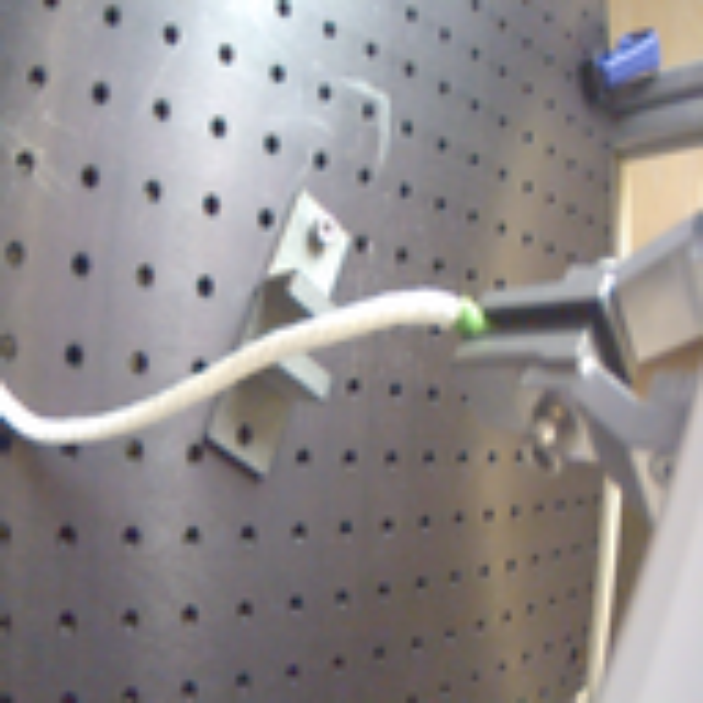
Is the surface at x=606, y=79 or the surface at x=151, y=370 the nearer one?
The surface at x=151, y=370

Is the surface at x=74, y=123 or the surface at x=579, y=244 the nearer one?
The surface at x=74, y=123

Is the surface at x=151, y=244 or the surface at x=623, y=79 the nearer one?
The surface at x=151, y=244

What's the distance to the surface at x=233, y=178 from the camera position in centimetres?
22.5 cm

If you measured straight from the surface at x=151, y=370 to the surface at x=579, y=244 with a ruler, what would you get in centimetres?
29.1 cm

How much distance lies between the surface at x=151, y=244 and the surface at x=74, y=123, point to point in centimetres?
4.5 cm

